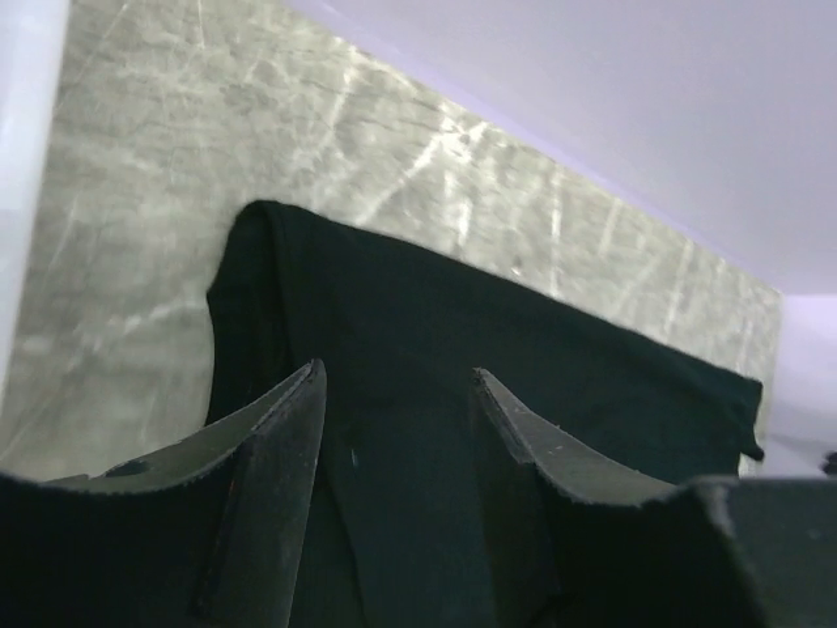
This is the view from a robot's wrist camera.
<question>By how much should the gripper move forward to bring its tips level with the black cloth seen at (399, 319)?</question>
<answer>0.112 metres or so.</answer>
